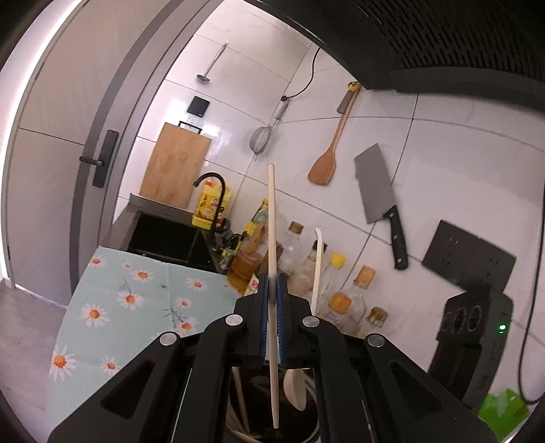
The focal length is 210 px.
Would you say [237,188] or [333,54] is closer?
[333,54]

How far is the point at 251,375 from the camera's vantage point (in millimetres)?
167

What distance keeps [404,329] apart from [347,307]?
5.01 inches

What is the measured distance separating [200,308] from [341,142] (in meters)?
0.585

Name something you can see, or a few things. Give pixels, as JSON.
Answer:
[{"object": "glowing strip", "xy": [15, 112]}]

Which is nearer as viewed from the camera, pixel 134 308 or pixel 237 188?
pixel 134 308

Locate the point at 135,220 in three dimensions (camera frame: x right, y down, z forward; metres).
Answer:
(-0.563, -0.031, 0.717)

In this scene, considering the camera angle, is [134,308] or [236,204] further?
[236,204]

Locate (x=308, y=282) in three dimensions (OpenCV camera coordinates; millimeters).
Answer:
(76, 123, 459)

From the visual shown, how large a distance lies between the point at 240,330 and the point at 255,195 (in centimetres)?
86.3

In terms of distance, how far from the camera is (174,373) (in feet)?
0.176

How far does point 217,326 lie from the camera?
7.3 centimetres

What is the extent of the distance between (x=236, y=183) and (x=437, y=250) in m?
0.969

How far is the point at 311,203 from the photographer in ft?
1.982

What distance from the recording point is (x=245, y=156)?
104.3 centimetres

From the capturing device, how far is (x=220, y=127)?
36.48 inches

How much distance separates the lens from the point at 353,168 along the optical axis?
50.2 cm

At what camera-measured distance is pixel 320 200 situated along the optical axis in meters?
0.577
